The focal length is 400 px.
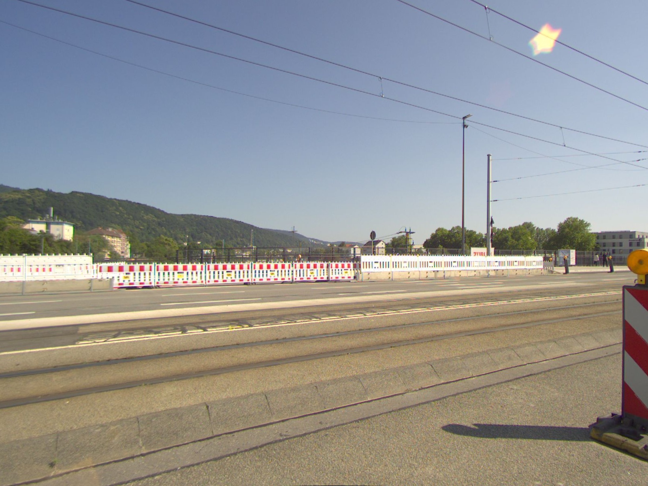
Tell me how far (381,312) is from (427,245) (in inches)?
1177

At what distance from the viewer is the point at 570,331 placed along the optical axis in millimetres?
6214

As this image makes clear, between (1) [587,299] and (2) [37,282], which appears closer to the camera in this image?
(1) [587,299]

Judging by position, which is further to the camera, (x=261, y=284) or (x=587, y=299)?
(x=261, y=284)

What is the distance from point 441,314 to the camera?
7.97 metres

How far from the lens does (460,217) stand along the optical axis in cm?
3210

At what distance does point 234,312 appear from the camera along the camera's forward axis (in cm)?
844

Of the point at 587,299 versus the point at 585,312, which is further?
the point at 587,299

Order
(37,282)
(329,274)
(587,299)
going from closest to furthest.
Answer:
(587,299)
(37,282)
(329,274)

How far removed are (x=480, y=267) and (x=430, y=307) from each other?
20688 mm

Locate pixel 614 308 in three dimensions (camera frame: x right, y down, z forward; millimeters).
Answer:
(2399, 519, 3203)

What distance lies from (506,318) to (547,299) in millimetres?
3770

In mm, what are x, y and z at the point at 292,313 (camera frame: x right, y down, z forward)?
(-649, 1411, 8302)

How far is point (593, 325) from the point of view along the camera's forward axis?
6.79 meters

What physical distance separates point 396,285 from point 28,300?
42.9 feet

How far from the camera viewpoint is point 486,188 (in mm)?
33547

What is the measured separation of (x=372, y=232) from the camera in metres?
27.0

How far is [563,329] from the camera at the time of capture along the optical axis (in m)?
6.36

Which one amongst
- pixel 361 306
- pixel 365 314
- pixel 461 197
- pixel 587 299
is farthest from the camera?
pixel 461 197

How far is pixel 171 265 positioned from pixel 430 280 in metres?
12.7

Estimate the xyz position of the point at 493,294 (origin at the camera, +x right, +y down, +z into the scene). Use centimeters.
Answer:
(505, 148, 1169)

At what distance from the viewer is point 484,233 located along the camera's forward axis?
3343 centimetres

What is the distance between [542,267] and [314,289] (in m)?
23.4
